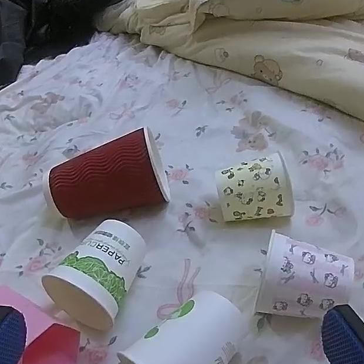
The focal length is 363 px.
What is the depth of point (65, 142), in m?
0.517
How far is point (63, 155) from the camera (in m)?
0.494
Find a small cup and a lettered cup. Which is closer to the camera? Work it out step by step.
Small cup: at (254, 186), depth ≈ 33.2 cm
Lettered cup: at (94, 277), depth ≈ 27.4 cm
Compare the depths: 27.4 < 33.2
Closer to the camera: lettered cup
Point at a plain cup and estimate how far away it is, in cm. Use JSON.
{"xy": [182, 353], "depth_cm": 22.0}
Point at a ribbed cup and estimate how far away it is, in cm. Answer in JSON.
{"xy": [106, 180], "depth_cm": 36.0}
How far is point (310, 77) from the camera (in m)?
0.451
